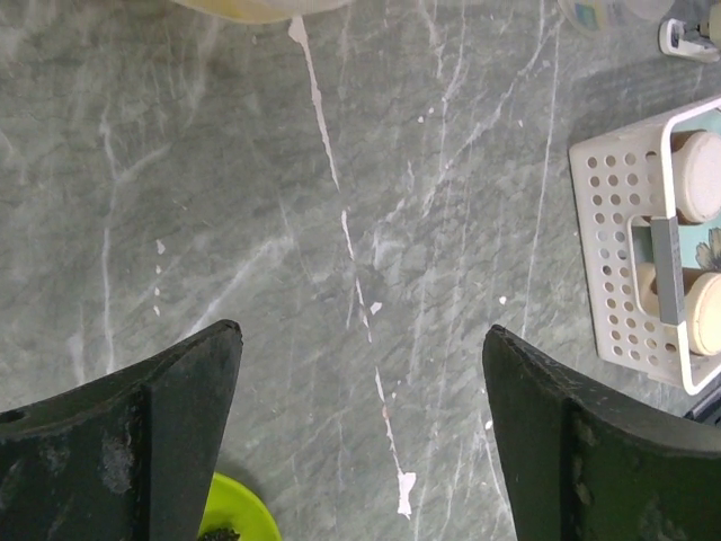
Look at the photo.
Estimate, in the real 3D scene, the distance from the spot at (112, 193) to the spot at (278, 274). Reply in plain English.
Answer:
Just about 8.9 centimeters.
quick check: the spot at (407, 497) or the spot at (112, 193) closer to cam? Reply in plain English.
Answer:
That's the spot at (112, 193).
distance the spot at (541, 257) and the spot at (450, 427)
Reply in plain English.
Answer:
The distance is about 15.0 centimeters.
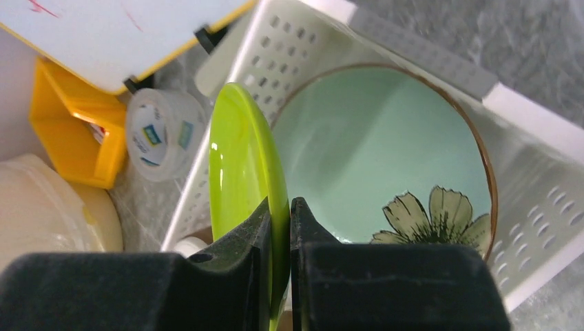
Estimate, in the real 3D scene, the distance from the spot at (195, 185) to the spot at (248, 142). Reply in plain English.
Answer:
Just about 8.8 centimeters.
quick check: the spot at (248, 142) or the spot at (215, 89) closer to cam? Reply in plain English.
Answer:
That's the spot at (248, 142).
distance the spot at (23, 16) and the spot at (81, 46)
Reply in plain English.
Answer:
The distance is about 5.7 centimeters.
